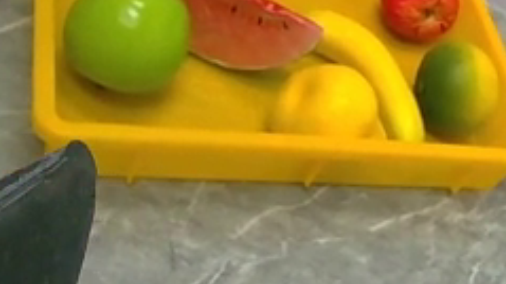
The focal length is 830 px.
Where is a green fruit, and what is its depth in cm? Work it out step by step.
Position in the image: (128, 24)
Edges: (69, 15), (185, 54)
Size in the image = sqrt((185 - 69)^2 + (54 - 15)^2) = 122 px
Actual size ≈ 7.8 cm
Depth = focal length * actual size / size in the image = 830 * 7.8 / 122 = 53.1 cm
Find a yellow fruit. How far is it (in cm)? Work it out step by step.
Position in the image: (327, 98)
Edges: (276, 100), (375, 100)
Size in the image = 375 - 276 = 99 px
Actual size ≈ 6.9 cm
Depth = focal length * actual size / size in the image = 830 * 6.9 / 99 = 57.8 cm
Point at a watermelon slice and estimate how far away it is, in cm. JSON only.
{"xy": [246, 30], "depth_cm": 60.1}
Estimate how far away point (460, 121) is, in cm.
64.6
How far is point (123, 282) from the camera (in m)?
0.490
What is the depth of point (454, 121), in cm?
64.8
